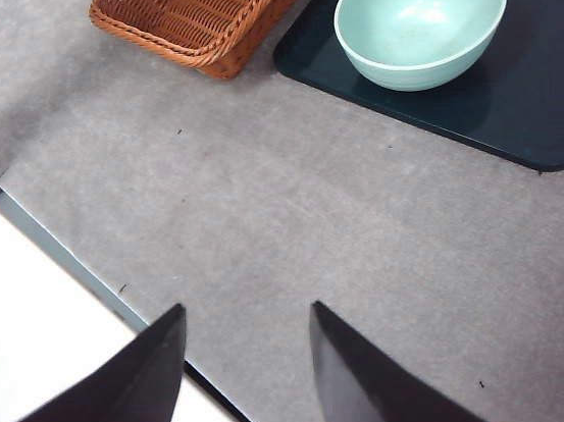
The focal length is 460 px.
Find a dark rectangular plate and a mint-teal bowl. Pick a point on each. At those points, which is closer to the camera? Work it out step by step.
Dark rectangular plate: pixel (513, 107), depth ≈ 34.1 cm
Mint-teal bowl: pixel (419, 20), depth ≈ 39.3 cm
Depths: 34.1 < 39.3
Closer to the camera: dark rectangular plate
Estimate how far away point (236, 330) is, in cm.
34.3
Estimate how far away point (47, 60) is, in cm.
57.1
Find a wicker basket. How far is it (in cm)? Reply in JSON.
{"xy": [187, 10], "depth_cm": 51.0}
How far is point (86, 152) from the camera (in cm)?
47.8
